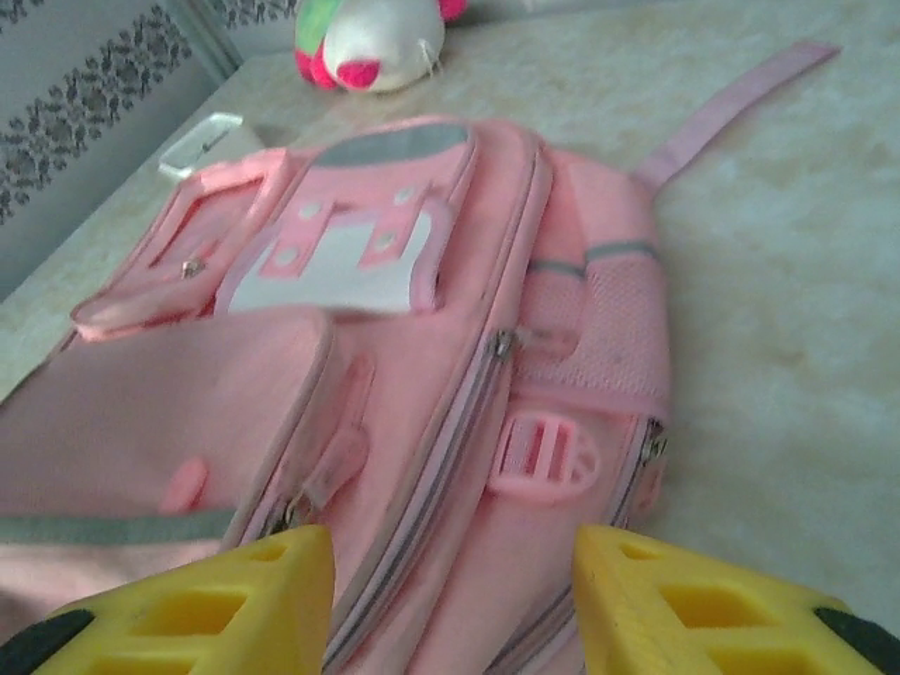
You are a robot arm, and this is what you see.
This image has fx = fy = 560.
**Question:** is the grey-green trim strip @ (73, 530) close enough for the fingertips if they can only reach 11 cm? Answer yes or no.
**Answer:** no

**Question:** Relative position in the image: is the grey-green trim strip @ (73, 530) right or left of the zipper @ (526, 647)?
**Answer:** left

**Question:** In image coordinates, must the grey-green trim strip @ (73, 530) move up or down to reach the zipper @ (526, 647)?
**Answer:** down

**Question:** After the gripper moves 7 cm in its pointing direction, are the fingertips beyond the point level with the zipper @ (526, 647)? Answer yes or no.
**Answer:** yes

